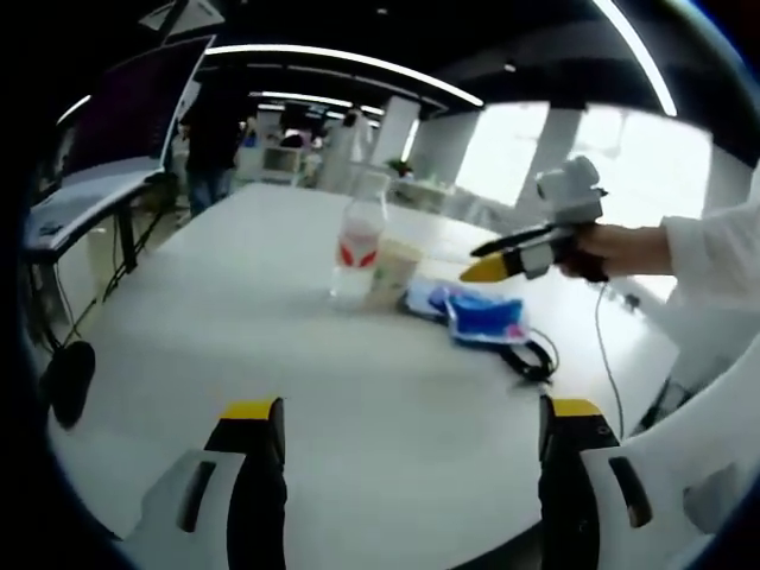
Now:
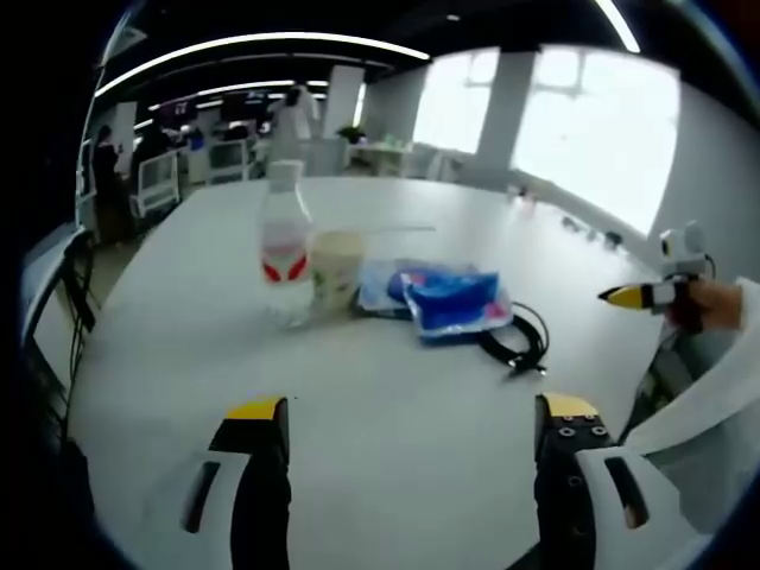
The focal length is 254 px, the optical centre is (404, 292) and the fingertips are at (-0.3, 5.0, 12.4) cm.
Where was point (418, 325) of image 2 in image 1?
[454, 328]
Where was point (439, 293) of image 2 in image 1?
[476, 307]
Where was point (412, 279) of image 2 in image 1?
[452, 293]
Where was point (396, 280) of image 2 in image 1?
[437, 292]
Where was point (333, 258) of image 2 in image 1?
[393, 260]
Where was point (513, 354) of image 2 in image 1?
[527, 366]
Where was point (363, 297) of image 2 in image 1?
[410, 298]
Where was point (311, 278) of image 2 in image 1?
[374, 272]
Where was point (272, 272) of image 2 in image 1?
[347, 256]
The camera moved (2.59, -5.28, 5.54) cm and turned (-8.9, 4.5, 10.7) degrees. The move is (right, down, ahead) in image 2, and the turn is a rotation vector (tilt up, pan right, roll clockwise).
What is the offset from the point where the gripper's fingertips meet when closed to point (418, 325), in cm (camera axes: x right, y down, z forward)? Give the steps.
Match in image 1: (454, 328)
Lens distortion: small
Without the rotation = (454, 328) rotated by (8.9, -4.5, -10.7) degrees = (435, 280)
Shift in y = 280 - 325 = -45 px
Pixels from centre = 280 - 292 = -12 px
Depth = (focal length * move down - pixels from centre * move ahead) / shift = (254 * (-5.28) - (-12) * 5.54) / (-45) = (-1341.12 - (-66.48)) / (-45) = -1274.64 / (-45) = 28.3 cm
Right of the camera = (x - centre x) * depth / focal length = (418 - 404) * 28.3 / 254 = 1.6 cm
Down from the camera = (y - centre y) * depth / focal length = (325 - 292) * 28.3 / 254 = 3.7 cm
From the fingertips = (right, down, depth) - fingertips = (1.6, 3.7, 28.3) - (-0.3, 5.0, 12.4) = (1.9, -1.3, 15.9) cm
Would closing now pinch that exact spot? no
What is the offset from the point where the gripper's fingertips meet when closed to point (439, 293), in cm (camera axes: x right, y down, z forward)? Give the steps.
Match in image 1: (476, 307)
Lens distortion: small
Without the rotation = (476, 307) rotated by (8.9, -4.5, -10.7) degrees = (453, 256)
Shift in y = 256 - 293 = -37 px
Pixels from centre = 256 - 292 = -36 px
Depth = (focal length * move down - pixels from centre * move ahead) / shift = (254 * (-5.28) - (-36) * 5.54) / (-37) = (-1341.12 - (-199.44)) / (-37) = -1141.68 / (-37) = 30.9 cm
Right of the camera = (x - centre x) * depth / focal length = (439 - 404) * 30.9 / 254 = 4.3 cm
Down from the camera = (y - centre y) * depth / focal length = (293 - 292) * 30.9 / 254 = 0.1 cm
From the fingertips = (right, down, depth) - fingertips = (4.3, 0.1, 30.9) - (-0.3, 5.0, 12.4) = (4.6, -4.9, 18.5) cm
Would closing now pinch that exact spot? no
